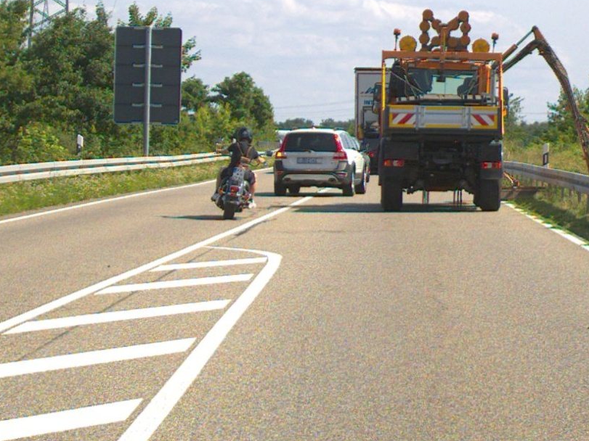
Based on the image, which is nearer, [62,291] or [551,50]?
[62,291]

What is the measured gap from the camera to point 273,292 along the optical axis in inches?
878

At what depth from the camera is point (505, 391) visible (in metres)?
14.3

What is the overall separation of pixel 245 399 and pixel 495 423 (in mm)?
1655

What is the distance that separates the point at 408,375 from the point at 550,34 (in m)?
37.0

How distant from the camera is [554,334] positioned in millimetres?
18040

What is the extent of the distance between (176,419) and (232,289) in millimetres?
9810

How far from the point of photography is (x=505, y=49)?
156ft

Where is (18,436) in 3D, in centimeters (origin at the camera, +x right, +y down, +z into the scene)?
(-134, 104, 1212)

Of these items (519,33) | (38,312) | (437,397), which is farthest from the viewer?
(519,33)

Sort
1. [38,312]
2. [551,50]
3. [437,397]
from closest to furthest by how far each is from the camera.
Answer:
[437,397] → [38,312] → [551,50]

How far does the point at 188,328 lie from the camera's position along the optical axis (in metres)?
18.4

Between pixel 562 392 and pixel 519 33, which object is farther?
pixel 519 33

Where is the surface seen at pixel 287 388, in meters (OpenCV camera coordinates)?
(-0.04, 0.97, 14.46)

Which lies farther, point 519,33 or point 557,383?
point 519,33

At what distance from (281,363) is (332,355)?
24.3 inches

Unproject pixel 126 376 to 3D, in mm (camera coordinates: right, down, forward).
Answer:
(-1003, 928, 14897)

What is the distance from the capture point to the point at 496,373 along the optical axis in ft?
50.0

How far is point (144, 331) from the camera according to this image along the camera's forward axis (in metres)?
18.2

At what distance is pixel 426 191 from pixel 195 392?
104 ft

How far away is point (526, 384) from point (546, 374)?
27.2 inches

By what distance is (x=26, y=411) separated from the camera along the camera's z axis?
13191 millimetres

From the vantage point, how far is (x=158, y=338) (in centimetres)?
1751
